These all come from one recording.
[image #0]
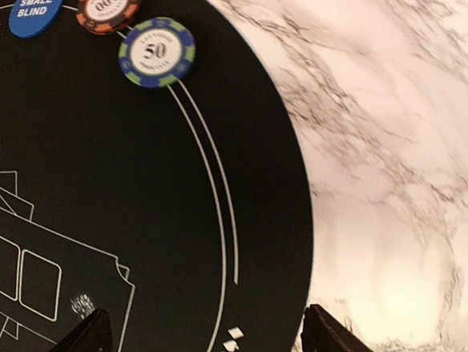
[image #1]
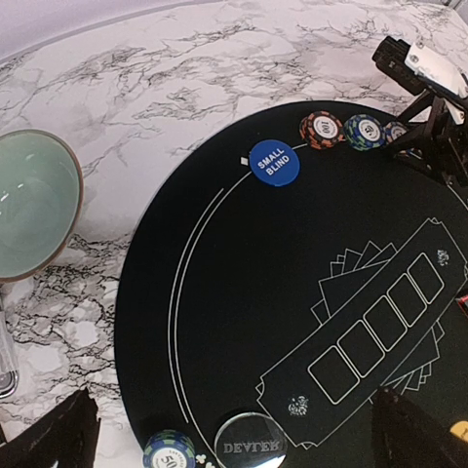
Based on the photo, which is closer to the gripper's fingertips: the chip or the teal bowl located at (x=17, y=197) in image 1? teal bowl
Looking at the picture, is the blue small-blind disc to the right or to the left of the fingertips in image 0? left
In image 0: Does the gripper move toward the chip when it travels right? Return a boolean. False
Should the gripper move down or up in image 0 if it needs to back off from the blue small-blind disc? down
